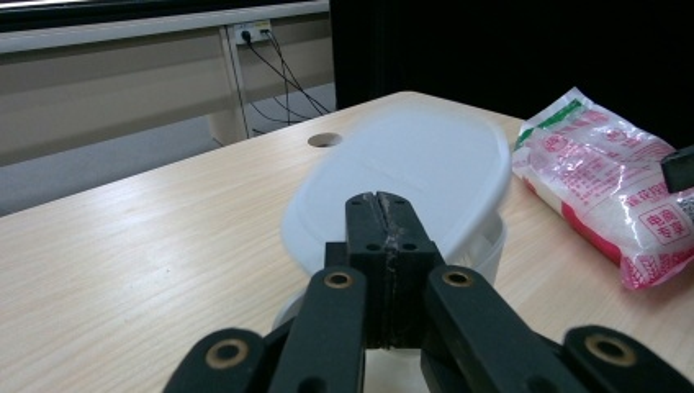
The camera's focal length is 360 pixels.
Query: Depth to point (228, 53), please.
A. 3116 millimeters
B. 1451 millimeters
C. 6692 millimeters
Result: B.
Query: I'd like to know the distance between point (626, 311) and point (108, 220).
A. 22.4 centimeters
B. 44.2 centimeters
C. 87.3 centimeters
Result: B.
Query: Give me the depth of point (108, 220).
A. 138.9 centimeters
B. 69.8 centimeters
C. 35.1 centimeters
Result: C.
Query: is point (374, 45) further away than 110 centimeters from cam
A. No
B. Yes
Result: B.
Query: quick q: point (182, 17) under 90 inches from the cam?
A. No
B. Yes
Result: B.
